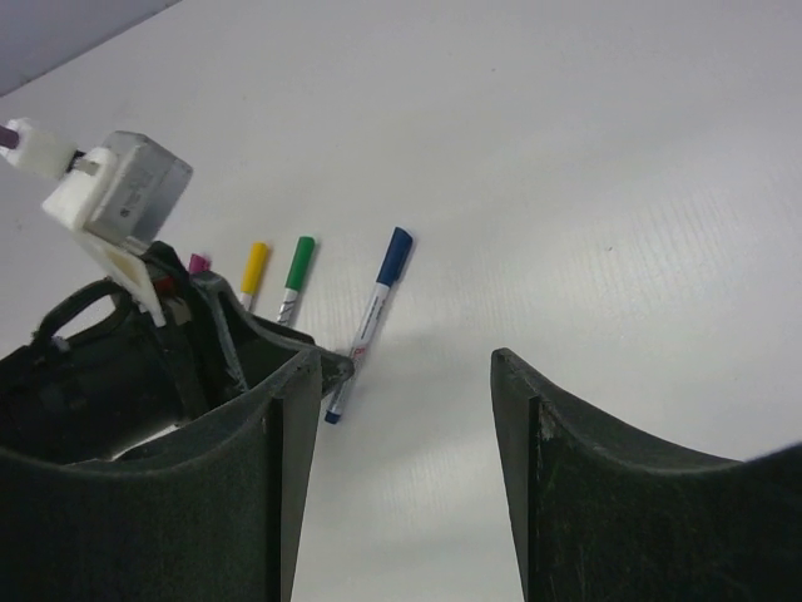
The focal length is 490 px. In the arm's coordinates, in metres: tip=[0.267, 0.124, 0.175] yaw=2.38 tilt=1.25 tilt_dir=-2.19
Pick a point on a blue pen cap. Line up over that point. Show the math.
Blue pen cap: pixel (399, 247)
Where the gripper would land: (516, 415)
Offset right in the image ~ -0.070 m
Offset up in the image ~ 0.116 m
Image right, in the arm's axes = (cos(yaw), sin(yaw)) = (cos(2.38), sin(2.38)) = (-0.724, 0.690)
Image up, in the arm's axes = (-sin(yaw), cos(yaw)) = (-0.690, -0.724)
Move = offset right * image right + offset up * image up = -0.070 * (-0.724, 0.690) + 0.116 * (-0.690, -0.724) = (-0.029, -0.132) m
Goal = tip + move = (0.267, 0.124) + (-0.029, -0.132) = (0.238, -0.008) m
Distance to move = sqrt((-0.029)**2 + (-0.132)**2) = 0.135 m
Lined up already (within 0.02 m)? 0.135 >= 0.02, so no
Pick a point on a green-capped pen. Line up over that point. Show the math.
Green-capped pen: pixel (305, 250)
Where the gripper would land: (516, 415)
Offset right in the image ~ -0.146 m
Offset up in the image ~ 0.127 m
Image right, in the arm's axes = (cos(yaw), sin(yaw)) = (cos(2.38), sin(2.38)) = (-0.724, 0.690)
Image up, in the arm's axes = (-sin(yaw), cos(yaw)) = (-0.690, -0.724)
Move = offset right * image right + offset up * image up = -0.146 * (-0.724, 0.690) + 0.127 * (-0.690, -0.724) = (0.018, -0.193) m
Goal = tip + move = (0.267, 0.124) + (0.018, -0.193) = (0.285, -0.069) m
Distance to move = sqrt(0.018**2 + (-0.193)**2) = 0.194 m
Lined up already (within 0.02 m)? 0.194 >= 0.02, so no
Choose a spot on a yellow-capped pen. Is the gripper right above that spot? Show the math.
Yellow-capped pen: pixel (257, 257)
Where the gripper would land: (516, 415)
Offset right in the image ~ -0.190 m
Offset up in the image ~ 0.128 m
Image right, in the arm's axes = (cos(yaw), sin(yaw)) = (cos(2.38), sin(2.38)) = (-0.724, 0.690)
Image up, in the arm's axes = (-sin(yaw), cos(yaw)) = (-0.690, -0.724)
Move = offset right * image right + offset up * image up = -0.190 * (-0.724, 0.690) + 0.128 * (-0.690, -0.724) = (0.049, -0.224) m
Goal = tip + move = (0.267, 0.124) + (0.049, -0.224) = (0.316, -0.100) m
Distance to move = sqrt(0.049**2 + (-0.224)**2) = 0.229 m
Lined up (within 0.02 m)? 0.229 >= 0.02, so no
